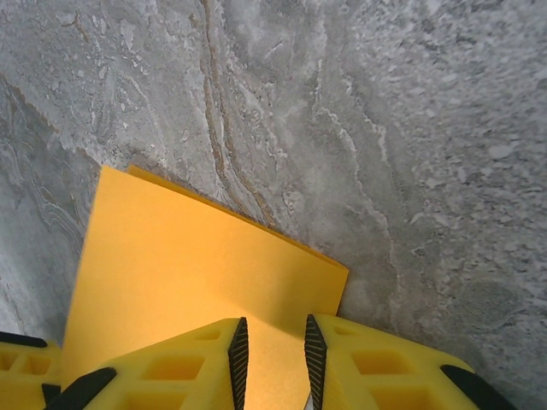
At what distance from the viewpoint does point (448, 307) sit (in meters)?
0.075

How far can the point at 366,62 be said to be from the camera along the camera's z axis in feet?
0.254

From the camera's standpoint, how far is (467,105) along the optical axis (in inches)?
2.66

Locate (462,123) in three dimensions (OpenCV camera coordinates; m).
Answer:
(0.039, -0.017, 0.069)

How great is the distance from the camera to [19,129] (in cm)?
17.8

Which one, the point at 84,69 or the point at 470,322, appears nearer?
the point at 470,322

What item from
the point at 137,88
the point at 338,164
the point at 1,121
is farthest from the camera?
the point at 1,121

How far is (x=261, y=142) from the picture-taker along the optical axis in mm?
96

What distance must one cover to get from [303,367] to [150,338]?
0.209 ft

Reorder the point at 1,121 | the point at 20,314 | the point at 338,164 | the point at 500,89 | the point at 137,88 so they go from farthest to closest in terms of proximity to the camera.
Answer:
the point at 20,314
the point at 1,121
the point at 137,88
the point at 338,164
the point at 500,89

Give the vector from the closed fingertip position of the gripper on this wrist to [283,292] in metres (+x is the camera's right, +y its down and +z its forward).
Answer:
(0.001, -0.010, 0.002)

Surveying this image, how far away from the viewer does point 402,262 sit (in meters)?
0.079

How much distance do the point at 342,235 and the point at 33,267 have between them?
7.59 inches

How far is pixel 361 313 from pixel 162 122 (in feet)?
0.294

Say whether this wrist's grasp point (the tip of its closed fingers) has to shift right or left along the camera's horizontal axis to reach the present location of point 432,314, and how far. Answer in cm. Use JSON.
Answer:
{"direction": "right", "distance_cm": 3.6}

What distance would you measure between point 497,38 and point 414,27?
0.016 metres

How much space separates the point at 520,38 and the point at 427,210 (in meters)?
0.037

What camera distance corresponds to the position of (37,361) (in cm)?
14.9

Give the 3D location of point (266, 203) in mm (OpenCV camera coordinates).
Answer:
(-2, 0, 98)

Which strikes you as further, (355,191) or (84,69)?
(84,69)

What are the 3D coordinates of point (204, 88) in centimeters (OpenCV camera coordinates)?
(-2.2, -3.7, 10.4)

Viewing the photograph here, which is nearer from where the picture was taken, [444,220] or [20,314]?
[444,220]

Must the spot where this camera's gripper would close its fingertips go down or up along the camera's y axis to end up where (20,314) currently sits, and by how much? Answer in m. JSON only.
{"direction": "down", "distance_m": 0.036}

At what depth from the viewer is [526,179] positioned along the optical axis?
6.4cm

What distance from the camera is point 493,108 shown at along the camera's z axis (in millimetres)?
65

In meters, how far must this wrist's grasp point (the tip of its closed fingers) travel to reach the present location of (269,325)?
0.007

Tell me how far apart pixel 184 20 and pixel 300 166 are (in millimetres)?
62
